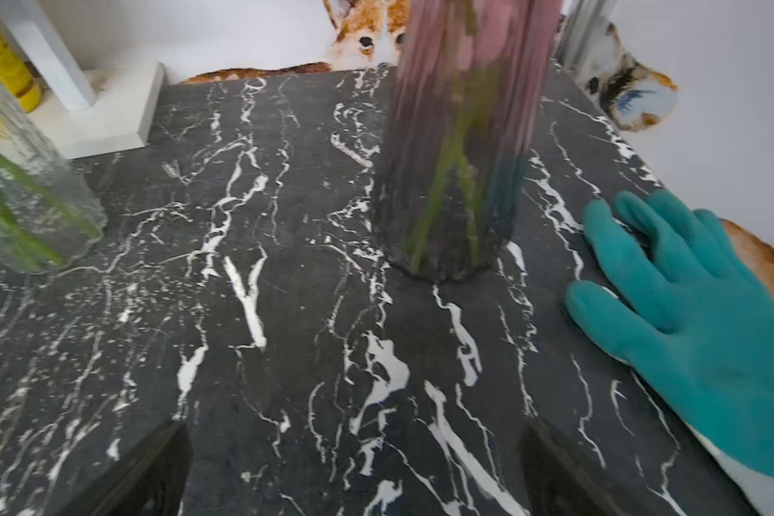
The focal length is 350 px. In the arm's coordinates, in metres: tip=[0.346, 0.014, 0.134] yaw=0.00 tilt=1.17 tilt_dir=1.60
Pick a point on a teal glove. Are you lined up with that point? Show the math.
Teal glove: pixel (709, 339)
Spot straight below the gripper: (369, 492)
Error right in the picture ≈ 0.201 m
Error up in the picture ≈ 0.070 m
Picture right, in the arm's axes = (cos(yaw), sin(yaw)) = (cos(0.00), sin(0.00)) = (1.000, 0.000)
Picture up, in the arm's axes = (-sin(yaw), cos(yaw)) = (0.000, 1.000)
Move = error right × picture right + error up × picture up = 0.201 × (1.000, 0.000) + 0.070 × (0.000, 1.000) = (0.201, 0.070) m
New position = tip + move = (0.346, 0.014) + (0.201, 0.070) = (0.547, 0.084) m
Distance to move = √(0.201² + 0.070²) = 0.213 m
Lined up (within 0.02 m)? 0.213 ≥ 0.02, so no
